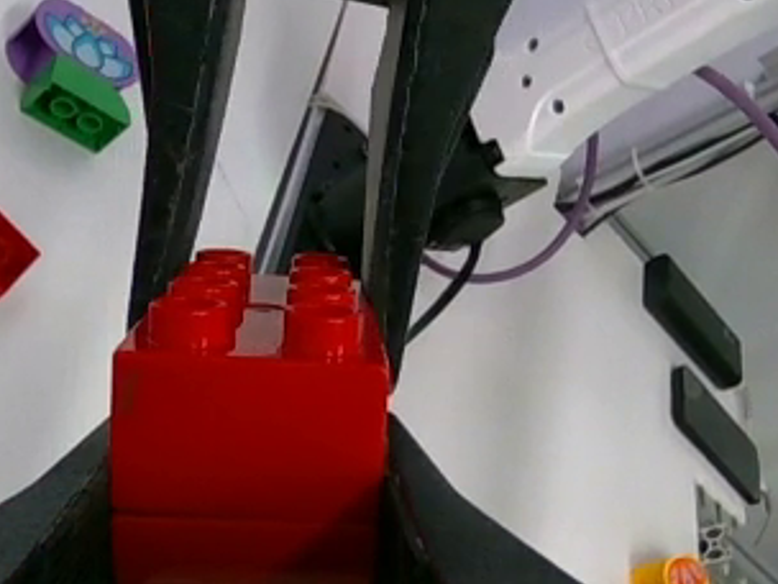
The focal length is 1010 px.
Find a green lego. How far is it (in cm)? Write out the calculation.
Location: (72, 98)
Edges: (35, 78), (121, 129)
Size in pixels = sqrt((121 - 35)^2 + (129 - 78)^2) = 100 px
Physical size: about 5.1 cm
Distance from the camera = focal length * physical size / size in pixels = 1010 * 5.1 / 100 = 51.5 cm
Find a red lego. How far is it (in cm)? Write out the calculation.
Location: (249, 418)
Edges: (111, 425), (384, 434)
Size in pixels = sqrt((384 - 111)^2 + (434 - 425)^2) = 273 px
Physical size: about 3.1 cm
Distance from the camera = focal length * physical size / size in pixels = 1010 * 3.1 / 273 = 11.5 cm
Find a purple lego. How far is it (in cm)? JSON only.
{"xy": [60, 26], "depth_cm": 51.1}
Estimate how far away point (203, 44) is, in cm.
13.8
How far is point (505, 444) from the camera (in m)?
0.717
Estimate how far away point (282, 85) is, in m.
0.688
